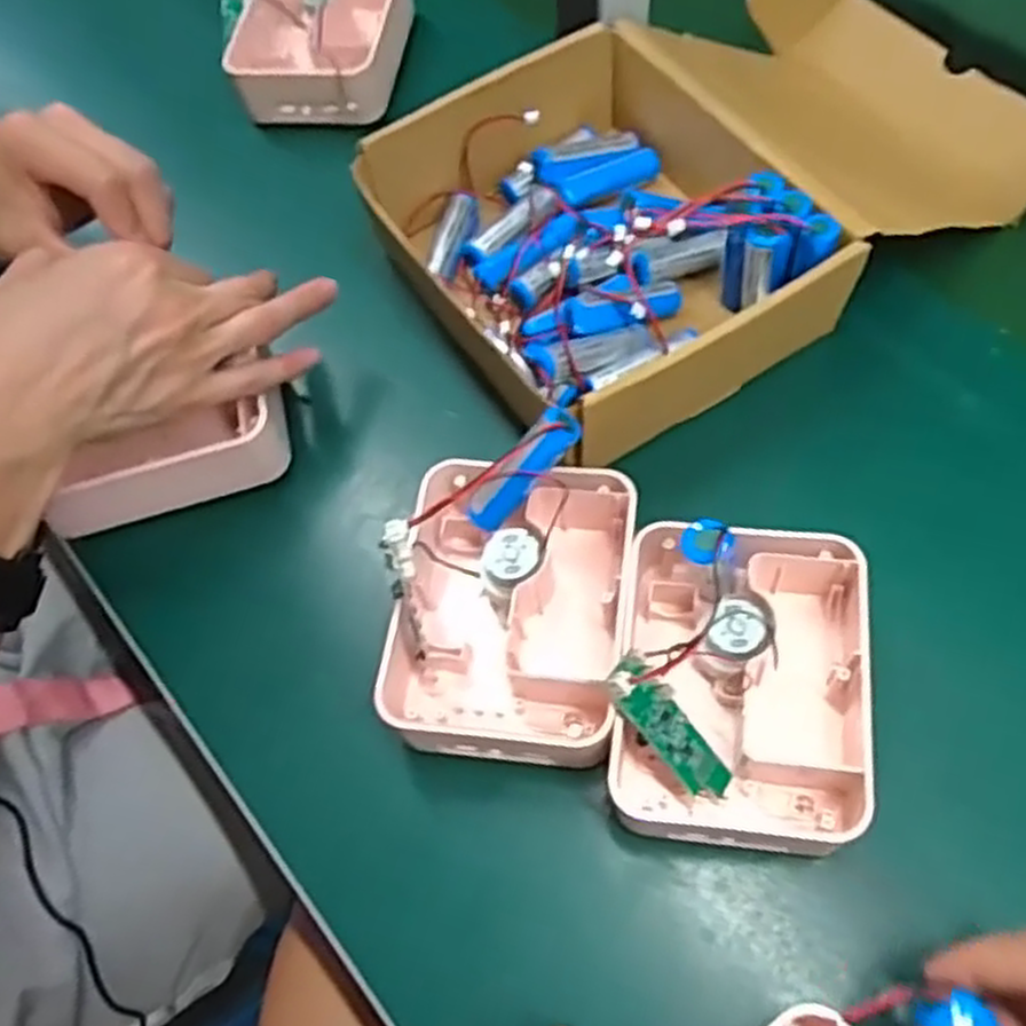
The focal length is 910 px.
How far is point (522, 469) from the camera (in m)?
0.399
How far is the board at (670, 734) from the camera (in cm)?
36.5
